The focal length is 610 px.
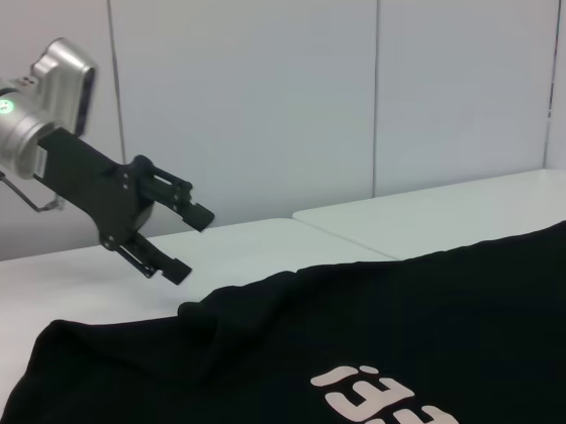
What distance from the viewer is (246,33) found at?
0.878 meters

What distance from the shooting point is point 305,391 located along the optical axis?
16.41 inches

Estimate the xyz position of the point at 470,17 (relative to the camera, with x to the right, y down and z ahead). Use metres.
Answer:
(0.320, -0.333, 1.051)

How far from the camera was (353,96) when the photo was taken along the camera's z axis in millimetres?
980

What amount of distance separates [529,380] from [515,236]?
36.8 centimetres

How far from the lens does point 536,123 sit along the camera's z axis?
3.870 ft

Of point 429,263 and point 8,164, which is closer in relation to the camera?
point 8,164

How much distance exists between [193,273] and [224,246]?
0.322 ft

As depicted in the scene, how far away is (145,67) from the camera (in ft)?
2.716

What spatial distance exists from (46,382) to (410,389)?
0.819 ft

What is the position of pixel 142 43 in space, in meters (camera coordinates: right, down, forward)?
(-0.186, -0.223, 0.820)

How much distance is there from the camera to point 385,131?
1024 millimetres

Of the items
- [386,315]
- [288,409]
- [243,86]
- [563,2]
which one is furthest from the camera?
[563,2]

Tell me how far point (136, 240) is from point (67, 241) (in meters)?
0.302

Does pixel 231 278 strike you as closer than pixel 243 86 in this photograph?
Yes

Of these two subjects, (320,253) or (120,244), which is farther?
(320,253)

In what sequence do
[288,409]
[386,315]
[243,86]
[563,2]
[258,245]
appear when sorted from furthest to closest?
[563,2] → [243,86] → [258,245] → [386,315] → [288,409]

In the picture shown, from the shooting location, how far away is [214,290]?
23.31 inches

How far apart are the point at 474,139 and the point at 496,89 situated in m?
0.099

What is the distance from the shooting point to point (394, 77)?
1.008 metres

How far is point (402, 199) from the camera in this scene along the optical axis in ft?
3.279

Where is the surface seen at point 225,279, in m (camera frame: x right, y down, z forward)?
(-0.060, 0.071, 0.644)

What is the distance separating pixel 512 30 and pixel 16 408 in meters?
1.019
